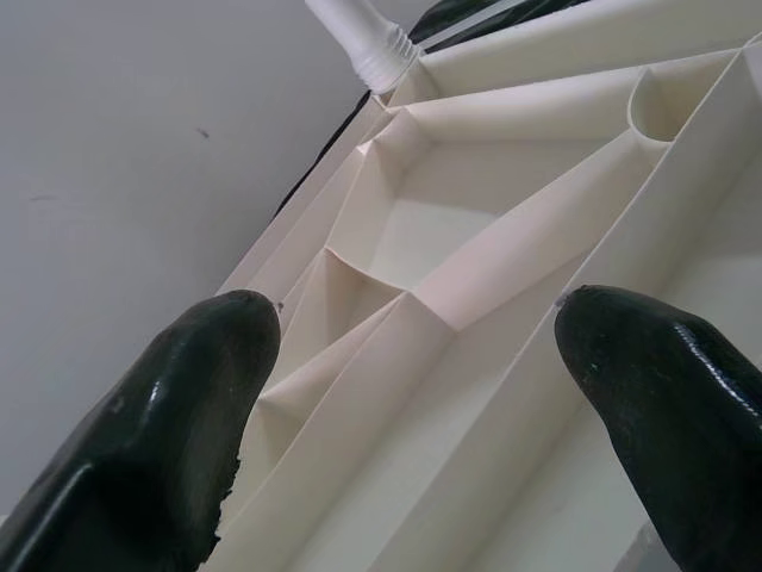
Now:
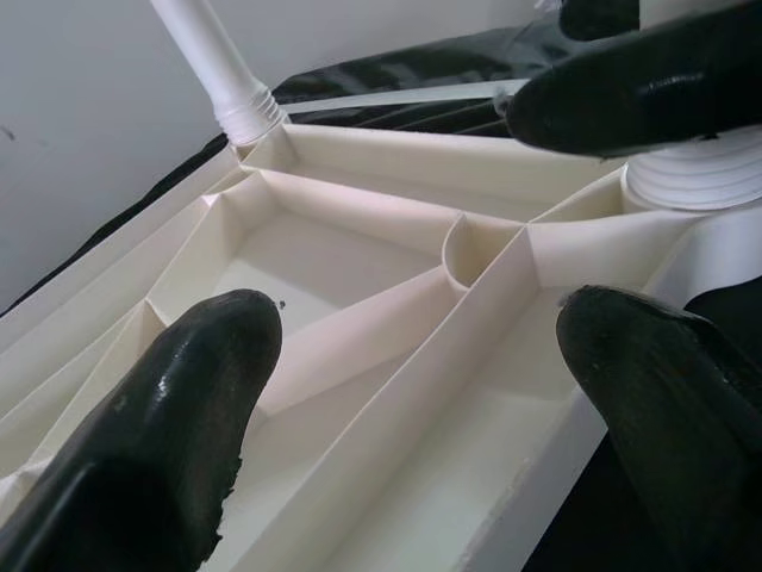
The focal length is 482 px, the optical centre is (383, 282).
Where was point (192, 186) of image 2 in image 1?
[347, 141]
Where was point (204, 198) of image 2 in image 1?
[358, 148]
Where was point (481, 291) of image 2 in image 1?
[690, 139]
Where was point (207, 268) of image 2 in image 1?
[373, 212]
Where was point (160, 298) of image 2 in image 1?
[336, 245]
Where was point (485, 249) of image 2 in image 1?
[682, 103]
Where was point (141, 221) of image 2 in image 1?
[307, 185]
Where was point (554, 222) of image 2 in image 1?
out of view
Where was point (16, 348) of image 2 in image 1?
hidden
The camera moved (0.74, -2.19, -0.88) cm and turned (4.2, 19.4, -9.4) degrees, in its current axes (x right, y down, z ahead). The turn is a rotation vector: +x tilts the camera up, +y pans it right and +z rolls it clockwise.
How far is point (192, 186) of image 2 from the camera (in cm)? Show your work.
Match in image 1: (347, 141)
Lens distortion: small
With the camera's turn undone = (347, 141) rotated by (-4.2, -19.4, 9.4) degrees = (198, 151)
Shift in y = 151 - 186 = -35 px
Pixels from centre = 151 - 282 = -131 px
Depth = (focal length * move down - pixels from centre * move ahead) / shift = (482 * (-2.19) - (-131) * (-0.88)) / (-35) = (-1055.58 - 115.28) / (-35) = -1170.86 / (-35) = 33.5 cm
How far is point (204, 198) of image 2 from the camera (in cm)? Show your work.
Match in image 1: (358, 148)
Lens distortion: small
With the camera's turn undone = (358, 148) rotated by (-4.2, -19.4, 9.4) degrees = (209, 161)
Shift in y = 161 - 198 = -37 px
Pixels from centre = 161 - 282 = -121 px
Depth = (focal length * move down - pixels from centre * move ahead) / shift = (482 * (-2.19) - (-121) * (-0.88)) / (-37) = (-1055.58 - 106.48) / (-37) = -1162.06 / (-37) = 31.4 cm
